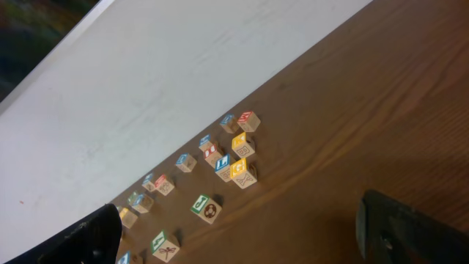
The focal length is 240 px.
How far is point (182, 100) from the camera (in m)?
0.600
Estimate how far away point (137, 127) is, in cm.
62.2
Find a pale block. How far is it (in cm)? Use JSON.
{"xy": [243, 173], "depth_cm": 35.4}
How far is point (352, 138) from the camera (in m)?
0.304
